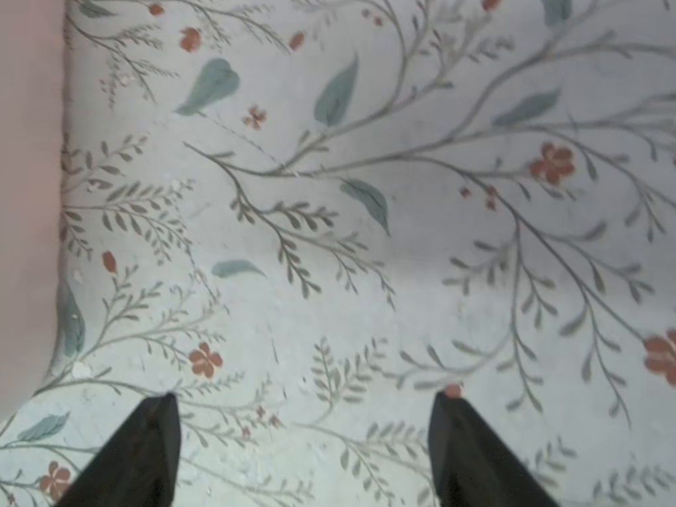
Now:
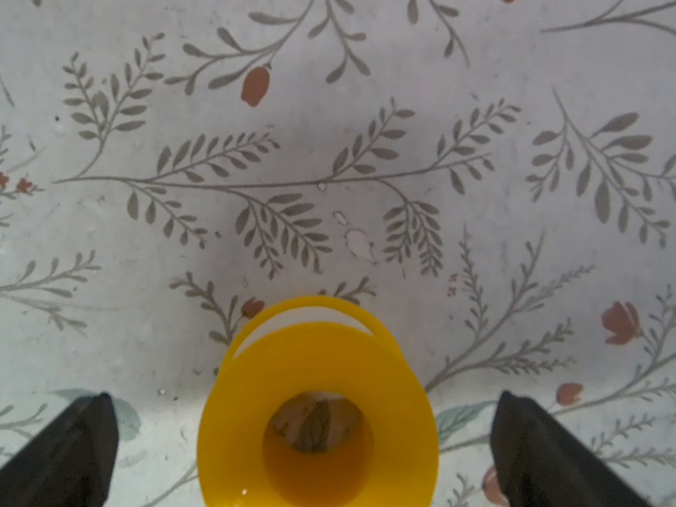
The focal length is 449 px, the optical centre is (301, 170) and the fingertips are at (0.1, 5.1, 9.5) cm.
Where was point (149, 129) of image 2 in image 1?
[366, 406]
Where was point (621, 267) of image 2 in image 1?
out of view
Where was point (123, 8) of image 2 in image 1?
[362, 314]
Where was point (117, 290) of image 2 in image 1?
out of view
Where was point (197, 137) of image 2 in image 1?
[398, 422]
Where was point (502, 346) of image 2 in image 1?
out of view
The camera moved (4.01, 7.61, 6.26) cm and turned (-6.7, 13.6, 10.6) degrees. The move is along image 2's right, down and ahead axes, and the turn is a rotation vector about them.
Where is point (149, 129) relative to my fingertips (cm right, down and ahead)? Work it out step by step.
Same point in image 1: (366, 406)
Lens distortion: small, but non-square pixels can throw off triangulation
Depth by eye ≈ 13.1 cm
Right of the camera = (x − centre x) × depth / focal length = (149 − 301) × 13.1 / 449 = -4.4 cm
Down from the camera = (y − centre y) × depth / focal length = (129 − 170) × 13.1 / 449 = -1.2 cm
From the fingertips = (right, down, depth) − fingertips = (-4.4, -1.2, 13.1) − (0.1, 5.1, 9.5) = (-4.5, -6.3, 3.6) cm
Between the fingers? no
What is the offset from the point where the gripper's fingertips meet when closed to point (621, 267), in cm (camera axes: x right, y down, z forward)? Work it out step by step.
Same point in image 1: out of view, so can't triangulate
Depth by eye ≈ 13.5 cm
Right of the camera ≈ 9.7 cm
Down from the camera ≈ 2.7 cm
From the fingertips = (right, down, depth) − fingertips = (9.7, 2.7, 13.5) − (0.1, 5.1, 9.5) = (9.6, -2.4, 4.0) cm
Between the fingers? no
